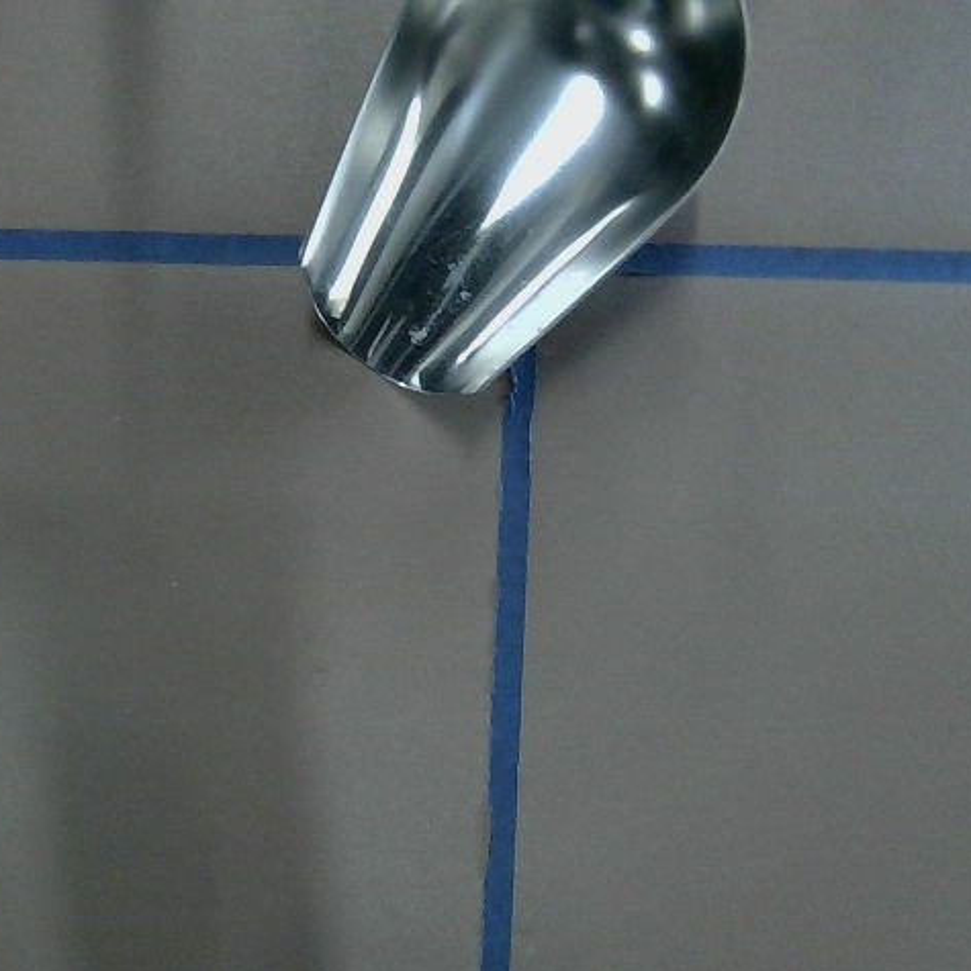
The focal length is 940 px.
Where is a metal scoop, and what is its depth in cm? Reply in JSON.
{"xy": [532, 133], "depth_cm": 27.7}
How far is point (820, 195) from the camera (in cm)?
29.9
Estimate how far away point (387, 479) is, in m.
0.312
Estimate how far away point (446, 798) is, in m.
0.318
